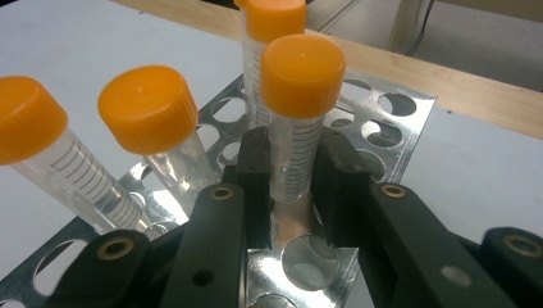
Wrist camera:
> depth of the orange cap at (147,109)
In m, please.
0.059 metres.
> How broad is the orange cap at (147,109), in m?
0.019 metres.
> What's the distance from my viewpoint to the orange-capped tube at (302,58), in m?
0.058 metres.
